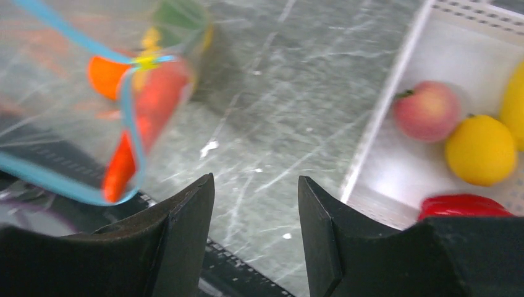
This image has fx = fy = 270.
Tell me whether the jaws would still fall short of the lemon at (481, 146) once pushed 3.2 inches along their axis.
Yes.
What is the depth gap between the gripper fingertips and the long yellow fruit at (511, 111), along the approach direction only? In inches, please.
6
Is the gripper currently to the right of the red pepper at (464, 204), so that it must move left?
No.
Along the line the hand is pointing, how far ahead of the fingertips does the red pepper at (464, 204) lie? In inches, please.
3
